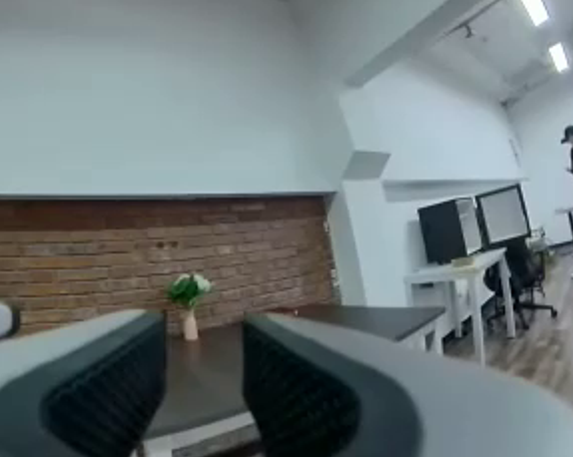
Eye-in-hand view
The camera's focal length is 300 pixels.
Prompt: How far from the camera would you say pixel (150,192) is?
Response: 1.27 meters

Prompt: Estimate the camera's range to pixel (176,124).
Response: 1.40 meters

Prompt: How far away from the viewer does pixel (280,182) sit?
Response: 1.74 meters

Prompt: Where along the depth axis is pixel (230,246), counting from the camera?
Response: 1.64 meters

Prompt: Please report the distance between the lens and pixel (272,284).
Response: 1.76 meters

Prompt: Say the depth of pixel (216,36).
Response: 1.65 meters

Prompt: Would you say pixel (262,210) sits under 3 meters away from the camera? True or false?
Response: true

